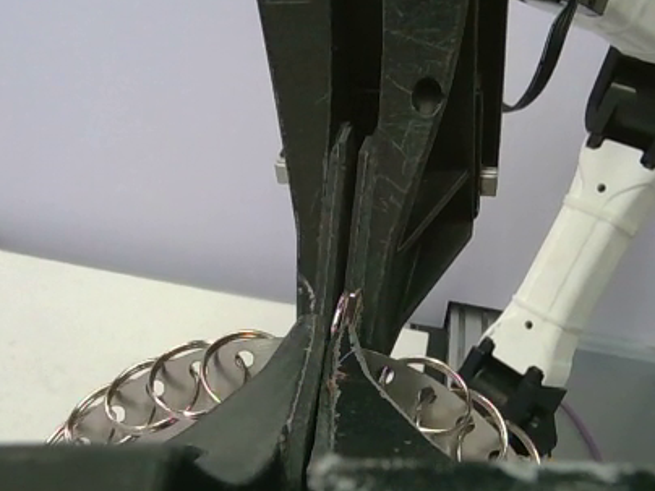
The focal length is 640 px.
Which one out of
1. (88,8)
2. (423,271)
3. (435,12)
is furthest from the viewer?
(88,8)

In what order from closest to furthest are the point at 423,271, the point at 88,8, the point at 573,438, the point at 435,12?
the point at 435,12 < the point at 423,271 < the point at 573,438 < the point at 88,8

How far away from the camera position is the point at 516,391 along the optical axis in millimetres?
493

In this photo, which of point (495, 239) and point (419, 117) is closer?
point (419, 117)

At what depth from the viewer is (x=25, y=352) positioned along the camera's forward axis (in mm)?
712

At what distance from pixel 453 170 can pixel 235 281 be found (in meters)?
0.735

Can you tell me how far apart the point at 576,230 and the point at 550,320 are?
0.234ft

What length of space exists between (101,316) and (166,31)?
0.353m

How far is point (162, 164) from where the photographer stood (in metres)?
0.850

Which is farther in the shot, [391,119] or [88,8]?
[88,8]

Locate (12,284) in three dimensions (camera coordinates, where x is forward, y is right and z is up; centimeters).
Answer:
(82.9, -40.7, -5.0)

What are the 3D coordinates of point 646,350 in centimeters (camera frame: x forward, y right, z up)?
(79.9, 41.0, -13.5)

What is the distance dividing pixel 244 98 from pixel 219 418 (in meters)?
0.732

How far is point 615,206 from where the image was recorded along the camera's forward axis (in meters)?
0.472

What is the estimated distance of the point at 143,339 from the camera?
749 millimetres

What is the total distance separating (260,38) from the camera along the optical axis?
750 mm

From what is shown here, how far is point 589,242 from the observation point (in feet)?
1.568

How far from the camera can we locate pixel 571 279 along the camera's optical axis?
0.480 meters

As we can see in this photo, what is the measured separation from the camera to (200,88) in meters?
0.792

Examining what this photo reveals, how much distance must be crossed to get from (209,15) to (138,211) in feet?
0.950

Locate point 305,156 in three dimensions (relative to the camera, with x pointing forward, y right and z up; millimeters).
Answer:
(174, -6, 24)

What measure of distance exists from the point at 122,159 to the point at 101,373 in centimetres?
30.6

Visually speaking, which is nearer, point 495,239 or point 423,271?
point 423,271
